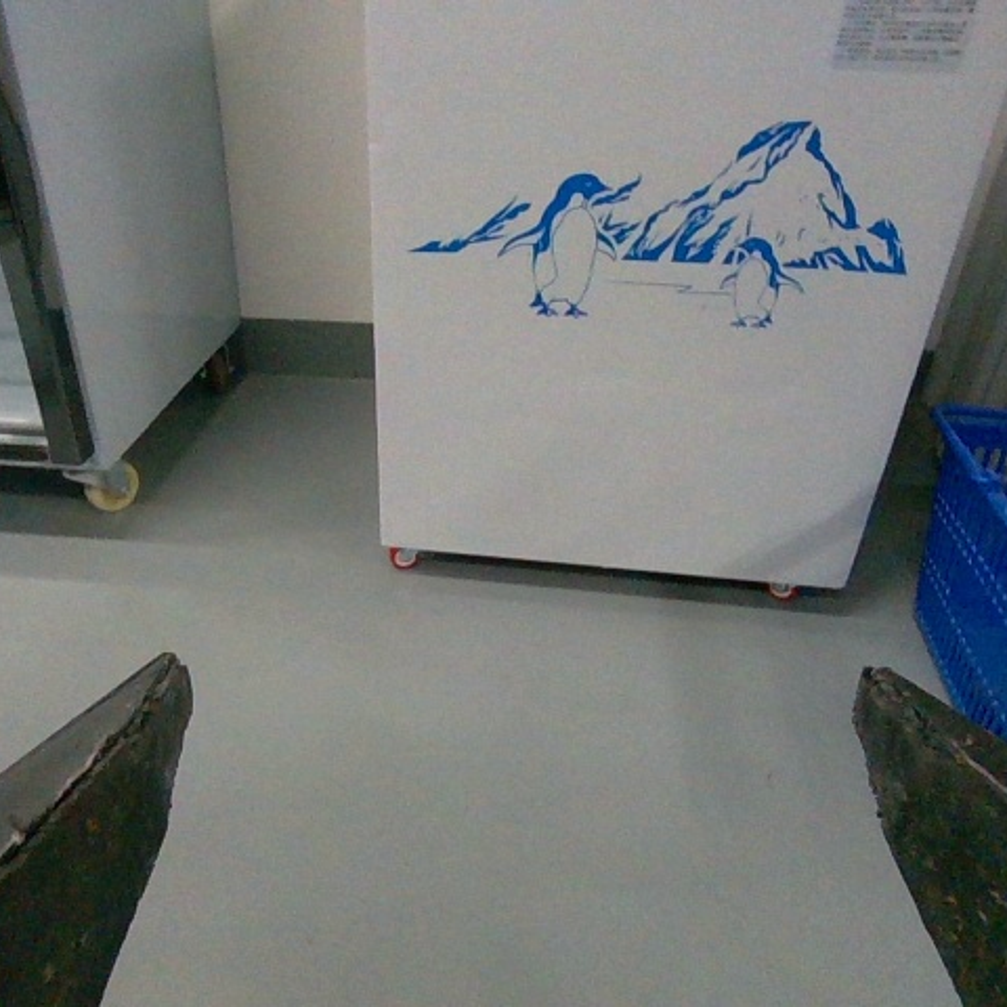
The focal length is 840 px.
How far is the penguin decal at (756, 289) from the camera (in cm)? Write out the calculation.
Physical size ≈ 6.3 cm
Endpoints: (730, 255), (772, 310)
Size in the image = √((772 − 730)² + (310 − 255)²) = 69 px
Depth = focal length × physical size / size in the image = 840 × 6.3 / 69 = 76.7 cm
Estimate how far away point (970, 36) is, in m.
0.621
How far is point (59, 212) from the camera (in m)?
0.842
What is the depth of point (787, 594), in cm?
96.1
